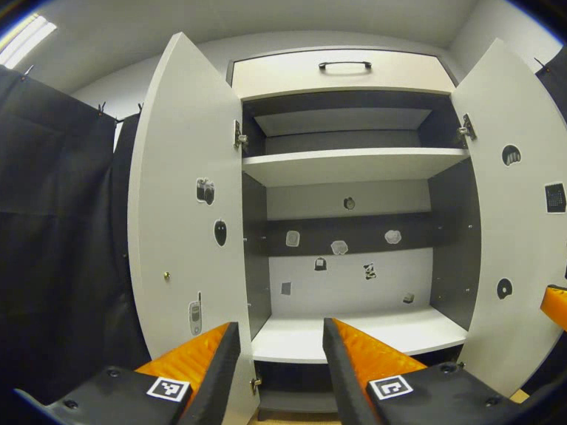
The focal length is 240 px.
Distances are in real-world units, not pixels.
Operator: What's the spatial distance between the spot at (144, 330) and the spot at (174, 239)? Round it.
Robot: About 11 cm
Operator: What's the spatial distance between the spot at (313, 237) and the spot at (354, 174)? Round it.
Robot: About 24 cm
Operator: What's the spatial distance between the spot at (158, 151) and the spot at (171, 242)? Round it.
Robot: About 10 cm
